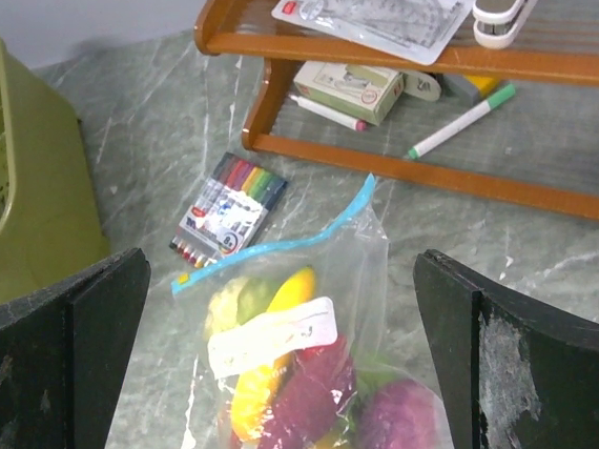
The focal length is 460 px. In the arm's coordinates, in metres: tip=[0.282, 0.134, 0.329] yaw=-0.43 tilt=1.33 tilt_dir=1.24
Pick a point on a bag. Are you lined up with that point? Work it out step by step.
Bag: pixel (309, 396)
Spot straight below the gripper: (419, 360)
Error right in the picture: about -0.066 m
Error up in the picture: about -0.034 m
Picture right, in the arm's axes = (cos(yaw), sin(yaw)) = (cos(-0.43), sin(-0.43)) = (0.909, -0.417)
Picture up, in the arm's axes = (-sin(yaw), cos(yaw)) = (0.417, 0.909)
Move = error right * picture right + error up * picture up = -0.066 * (0.909, -0.417) + (-0.034) * (0.417, 0.909) = (-0.074, -0.003) m
Goal = tip + move = (0.282, 0.134) + (-0.074, -0.003) = (0.208, 0.131) m
Distance to move = sqrt((-0.074)^2 + (-0.003)^2) = 0.074 m
Lined up (within 0.02 m)? 0.074 >= 0.02, so no
